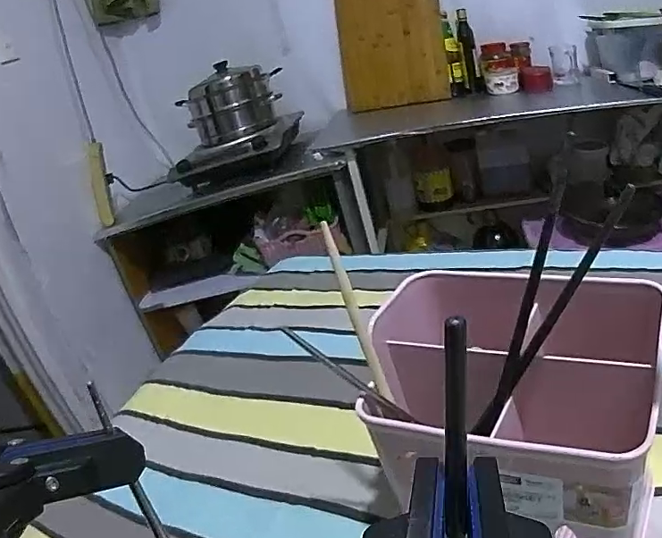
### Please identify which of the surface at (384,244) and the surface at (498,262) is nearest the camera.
The surface at (498,262).

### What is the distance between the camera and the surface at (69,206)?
1.370 m.

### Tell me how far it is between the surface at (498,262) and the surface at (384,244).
0.959 m.

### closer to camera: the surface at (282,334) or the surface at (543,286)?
The surface at (543,286).

